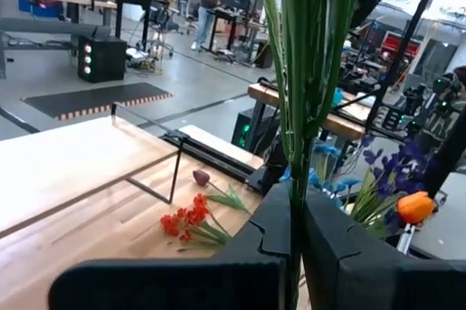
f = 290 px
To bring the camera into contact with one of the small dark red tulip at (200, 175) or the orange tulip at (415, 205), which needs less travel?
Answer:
the orange tulip
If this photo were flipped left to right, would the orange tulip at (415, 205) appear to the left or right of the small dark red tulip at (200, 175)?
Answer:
left
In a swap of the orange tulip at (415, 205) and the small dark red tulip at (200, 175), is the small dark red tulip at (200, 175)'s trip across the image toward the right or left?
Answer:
right
